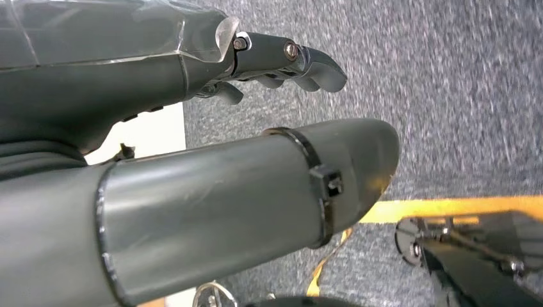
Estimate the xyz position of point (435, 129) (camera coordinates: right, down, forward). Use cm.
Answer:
(32.4, -5.3, 54.7)

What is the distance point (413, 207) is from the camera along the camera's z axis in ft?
1.90

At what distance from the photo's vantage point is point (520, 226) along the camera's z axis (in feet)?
1.48

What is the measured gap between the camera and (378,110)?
24.66 inches

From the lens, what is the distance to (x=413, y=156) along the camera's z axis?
1.893 feet

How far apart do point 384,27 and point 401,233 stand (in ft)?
1.49

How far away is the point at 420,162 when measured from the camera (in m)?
0.57

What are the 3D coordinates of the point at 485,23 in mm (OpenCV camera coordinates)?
(380, -237, 489)

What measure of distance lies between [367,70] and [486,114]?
256 mm

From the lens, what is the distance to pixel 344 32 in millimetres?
683

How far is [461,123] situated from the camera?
0.52 metres

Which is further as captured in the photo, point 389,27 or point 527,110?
point 389,27

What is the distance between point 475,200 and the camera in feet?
1.65

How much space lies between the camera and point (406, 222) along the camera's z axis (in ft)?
1.89

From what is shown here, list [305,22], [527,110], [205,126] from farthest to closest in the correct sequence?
[205,126] → [305,22] → [527,110]

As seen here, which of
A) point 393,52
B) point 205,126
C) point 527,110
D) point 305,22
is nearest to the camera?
point 527,110

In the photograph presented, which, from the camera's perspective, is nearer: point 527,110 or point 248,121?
point 527,110

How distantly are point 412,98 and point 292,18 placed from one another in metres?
0.42

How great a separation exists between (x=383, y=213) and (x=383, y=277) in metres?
0.15

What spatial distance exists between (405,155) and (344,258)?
0.982ft

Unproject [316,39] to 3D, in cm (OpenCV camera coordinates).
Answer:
(11.8, -31.4, 73.9)

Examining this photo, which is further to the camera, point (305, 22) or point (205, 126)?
point (205, 126)

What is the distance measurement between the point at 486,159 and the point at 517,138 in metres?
0.06
